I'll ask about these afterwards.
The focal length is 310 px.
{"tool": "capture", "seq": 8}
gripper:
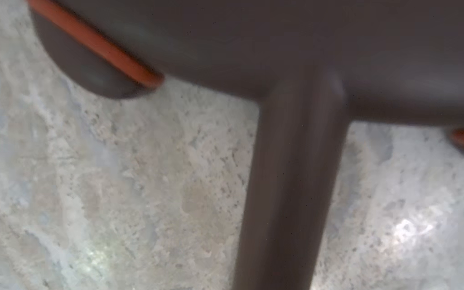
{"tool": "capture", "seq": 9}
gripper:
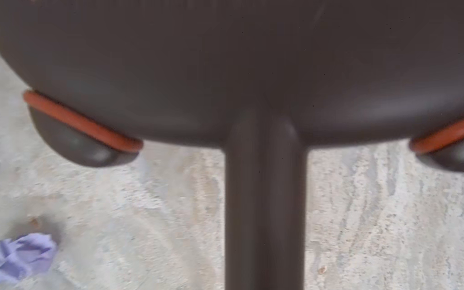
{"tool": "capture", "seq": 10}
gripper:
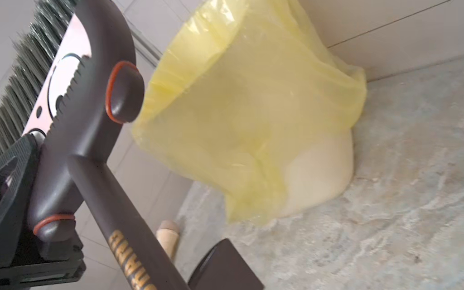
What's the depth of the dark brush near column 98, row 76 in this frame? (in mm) 211 millimetres, roughly.
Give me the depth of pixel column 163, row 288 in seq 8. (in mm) Somewhere near 99 millimetres.
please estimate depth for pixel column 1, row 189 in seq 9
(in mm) I'd say 226 millimetres.
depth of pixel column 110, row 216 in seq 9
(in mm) Around 211 millimetres.
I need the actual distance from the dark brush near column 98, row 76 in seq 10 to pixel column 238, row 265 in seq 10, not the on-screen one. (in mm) approx 401 millimetres
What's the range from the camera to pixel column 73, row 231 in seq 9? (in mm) Pixel column 73, row 231 in seq 9 sits about 214 millimetres away.
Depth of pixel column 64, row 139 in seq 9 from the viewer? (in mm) Approximately 80 millimetres.
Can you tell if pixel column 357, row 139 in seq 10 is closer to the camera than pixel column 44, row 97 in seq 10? No
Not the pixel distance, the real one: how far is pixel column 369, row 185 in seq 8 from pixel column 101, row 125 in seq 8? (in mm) Close to 76 millimetres.
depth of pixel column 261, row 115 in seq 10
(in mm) Around 335 millimetres.
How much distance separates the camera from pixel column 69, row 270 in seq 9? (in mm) Its depth is about 211 millimetres.
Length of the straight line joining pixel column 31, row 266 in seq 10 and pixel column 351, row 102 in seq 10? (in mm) 361 millimetres or so.
